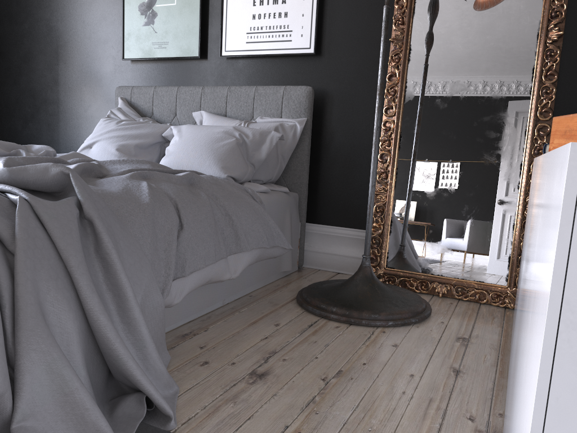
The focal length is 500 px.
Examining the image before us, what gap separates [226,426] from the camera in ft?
5.11

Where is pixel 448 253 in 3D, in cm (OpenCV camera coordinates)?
(99, 17, 311)

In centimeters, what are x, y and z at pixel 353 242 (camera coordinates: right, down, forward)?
(46, 12, 355)

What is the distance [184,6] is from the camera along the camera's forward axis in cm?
389

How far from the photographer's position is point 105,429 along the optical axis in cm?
132

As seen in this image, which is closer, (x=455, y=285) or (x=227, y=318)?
(x=227, y=318)

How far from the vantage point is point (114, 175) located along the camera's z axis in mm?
2552

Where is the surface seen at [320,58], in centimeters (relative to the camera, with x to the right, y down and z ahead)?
(22, -118, 352)

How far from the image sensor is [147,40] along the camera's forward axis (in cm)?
407

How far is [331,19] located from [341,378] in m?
2.53

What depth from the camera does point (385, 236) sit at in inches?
128

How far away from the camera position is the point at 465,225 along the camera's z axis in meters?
3.06

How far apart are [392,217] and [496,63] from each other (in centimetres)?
110

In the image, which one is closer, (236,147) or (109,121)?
(236,147)

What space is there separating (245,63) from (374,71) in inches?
39.7

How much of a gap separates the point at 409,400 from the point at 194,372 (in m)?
0.81

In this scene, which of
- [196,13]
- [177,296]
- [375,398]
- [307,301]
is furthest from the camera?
[196,13]

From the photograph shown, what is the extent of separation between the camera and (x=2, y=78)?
16.2 feet

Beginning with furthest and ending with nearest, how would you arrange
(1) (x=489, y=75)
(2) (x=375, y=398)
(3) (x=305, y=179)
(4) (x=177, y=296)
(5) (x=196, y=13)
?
(5) (x=196, y=13) > (3) (x=305, y=179) > (1) (x=489, y=75) > (4) (x=177, y=296) > (2) (x=375, y=398)

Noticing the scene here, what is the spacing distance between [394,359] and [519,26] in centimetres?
209

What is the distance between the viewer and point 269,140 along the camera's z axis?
322cm

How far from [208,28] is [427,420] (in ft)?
10.8

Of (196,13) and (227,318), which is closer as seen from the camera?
(227,318)
